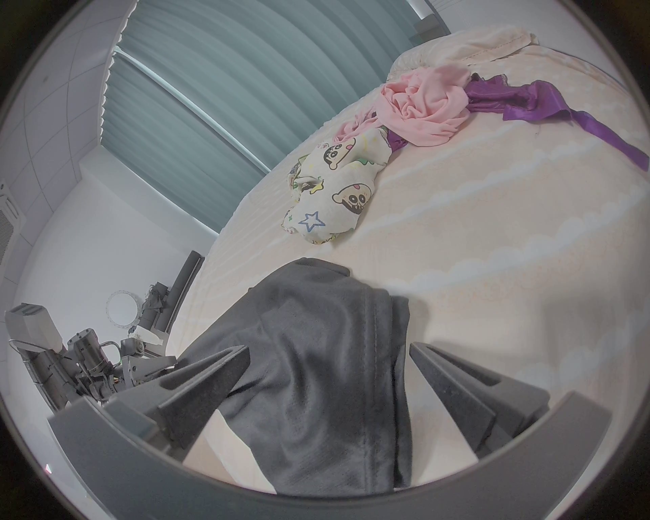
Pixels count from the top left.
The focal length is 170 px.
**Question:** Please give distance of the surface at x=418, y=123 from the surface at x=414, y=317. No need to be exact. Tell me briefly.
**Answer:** Just about 24 centimeters.

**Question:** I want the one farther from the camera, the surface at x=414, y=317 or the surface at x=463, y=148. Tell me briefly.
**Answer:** The surface at x=463, y=148 is deeper.

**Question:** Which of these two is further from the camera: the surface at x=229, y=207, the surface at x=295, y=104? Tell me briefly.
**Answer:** It's the surface at x=229, y=207.

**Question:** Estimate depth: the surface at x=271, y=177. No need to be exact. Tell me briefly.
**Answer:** The camera is 97 centimeters from the surface at x=271, y=177.

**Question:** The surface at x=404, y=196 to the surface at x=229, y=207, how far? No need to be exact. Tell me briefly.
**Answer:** I'd say 240 centimeters.

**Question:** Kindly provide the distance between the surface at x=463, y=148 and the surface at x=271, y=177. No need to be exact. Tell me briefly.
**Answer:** About 102 centimeters apart.

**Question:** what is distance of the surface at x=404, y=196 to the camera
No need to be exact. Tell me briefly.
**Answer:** Roughly 18 centimeters from the viewpoint.

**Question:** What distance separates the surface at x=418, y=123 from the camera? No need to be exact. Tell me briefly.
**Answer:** About 18 centimeters from the camera.

